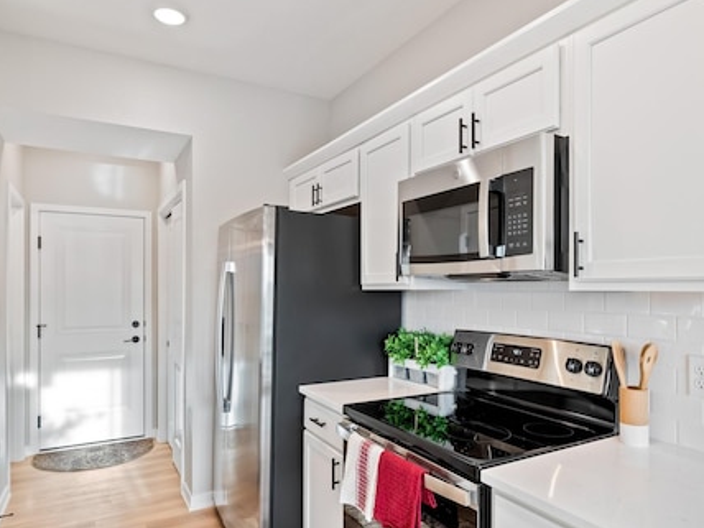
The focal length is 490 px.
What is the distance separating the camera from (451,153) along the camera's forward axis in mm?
2002

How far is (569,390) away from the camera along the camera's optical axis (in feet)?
5.93

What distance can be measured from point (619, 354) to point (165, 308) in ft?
12.9

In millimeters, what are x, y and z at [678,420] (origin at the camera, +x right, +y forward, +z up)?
(1011, 1494, -484)

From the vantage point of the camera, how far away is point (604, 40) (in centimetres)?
143

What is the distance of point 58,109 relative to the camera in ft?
9.67

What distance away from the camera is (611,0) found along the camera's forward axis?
4.57ft

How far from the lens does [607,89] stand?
1.42m

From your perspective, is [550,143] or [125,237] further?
[125,237]

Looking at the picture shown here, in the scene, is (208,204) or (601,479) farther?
(208,204)

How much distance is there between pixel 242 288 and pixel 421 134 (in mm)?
1232

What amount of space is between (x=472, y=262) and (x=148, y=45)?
2.39 metres

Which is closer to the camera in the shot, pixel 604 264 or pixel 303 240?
pixel 604 264

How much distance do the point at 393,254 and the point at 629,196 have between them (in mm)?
1134

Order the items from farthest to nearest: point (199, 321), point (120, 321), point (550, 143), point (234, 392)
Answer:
point (120, 321) > point (199, 321) > point (234, 392) > point (550, 143)

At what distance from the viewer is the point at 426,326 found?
2.63 meters

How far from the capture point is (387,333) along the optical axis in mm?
2745

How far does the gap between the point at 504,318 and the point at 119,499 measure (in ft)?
9.41

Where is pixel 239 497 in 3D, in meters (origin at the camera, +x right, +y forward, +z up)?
(-0.60, 2.62, -1.25)

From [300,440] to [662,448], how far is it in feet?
5.24

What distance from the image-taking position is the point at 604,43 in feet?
4.71

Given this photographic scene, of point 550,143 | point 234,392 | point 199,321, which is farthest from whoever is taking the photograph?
point 199,321

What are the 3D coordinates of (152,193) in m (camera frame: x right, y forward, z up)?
(-1.91, 4.80, 0.67)
